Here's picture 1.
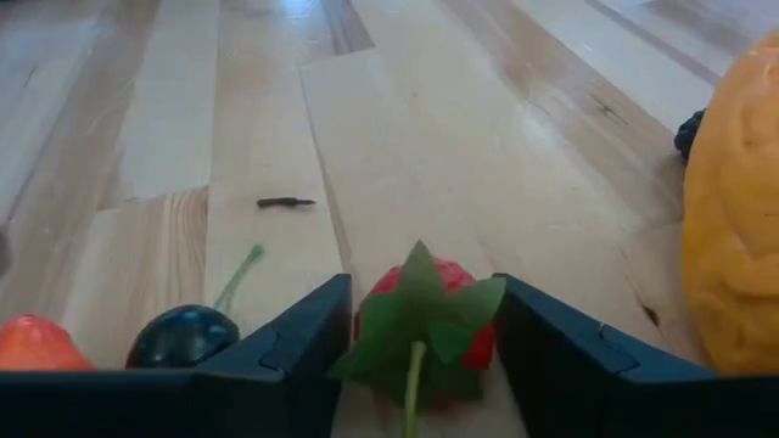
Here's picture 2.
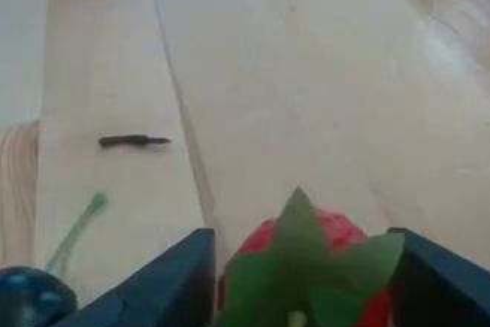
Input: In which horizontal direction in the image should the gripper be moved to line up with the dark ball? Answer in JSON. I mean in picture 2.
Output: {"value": "left"}
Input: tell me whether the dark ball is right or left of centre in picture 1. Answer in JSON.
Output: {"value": "left"}
